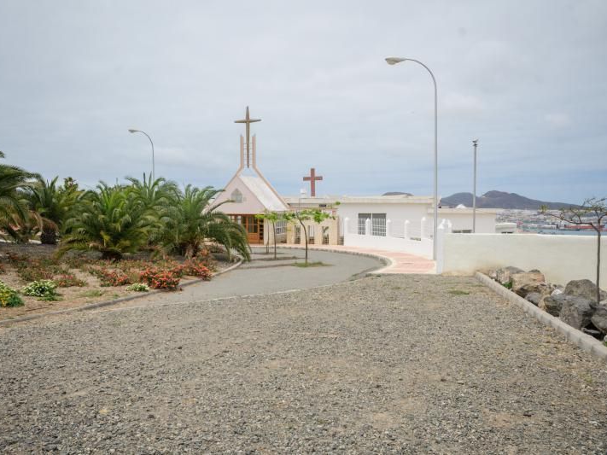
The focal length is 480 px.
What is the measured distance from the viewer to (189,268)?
14.9 meters

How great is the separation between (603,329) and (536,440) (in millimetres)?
4031

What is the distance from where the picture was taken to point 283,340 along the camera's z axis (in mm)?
6766

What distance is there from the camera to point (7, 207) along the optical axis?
47.0 feet

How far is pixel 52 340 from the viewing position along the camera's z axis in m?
6.91

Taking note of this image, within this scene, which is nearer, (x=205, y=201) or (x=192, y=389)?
(x=192, y=389)

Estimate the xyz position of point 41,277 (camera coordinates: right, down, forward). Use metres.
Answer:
(-6.38, 1.23, 11.80)

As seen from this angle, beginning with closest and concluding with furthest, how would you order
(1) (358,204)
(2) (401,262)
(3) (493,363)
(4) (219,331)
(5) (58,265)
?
1. (3) (493,363)
2. (4) (219,331)
3. (5) (58,265)
4. (2) (401,262)
5. (1) (358,204)

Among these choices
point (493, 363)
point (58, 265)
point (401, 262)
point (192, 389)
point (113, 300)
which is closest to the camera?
point (192, 389)

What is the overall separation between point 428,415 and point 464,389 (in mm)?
795

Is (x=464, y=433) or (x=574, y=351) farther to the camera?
(x=574, y=351)

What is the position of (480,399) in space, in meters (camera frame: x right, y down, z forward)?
(1.66, 1.62, 4.55)

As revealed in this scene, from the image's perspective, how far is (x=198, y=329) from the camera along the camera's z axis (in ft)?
24.8

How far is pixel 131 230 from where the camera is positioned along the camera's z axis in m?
17.0

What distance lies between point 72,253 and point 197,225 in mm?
5047

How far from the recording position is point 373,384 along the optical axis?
4.97 meters

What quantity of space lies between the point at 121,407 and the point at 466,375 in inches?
139

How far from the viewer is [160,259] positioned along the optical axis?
17592 mm

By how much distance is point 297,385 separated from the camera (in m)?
4.93

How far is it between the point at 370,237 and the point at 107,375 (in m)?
23.6

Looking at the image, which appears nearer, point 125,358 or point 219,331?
point 125,358

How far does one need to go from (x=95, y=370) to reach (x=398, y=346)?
3.75 metres

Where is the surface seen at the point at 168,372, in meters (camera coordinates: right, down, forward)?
(-1.50, 1.62, 5.39)
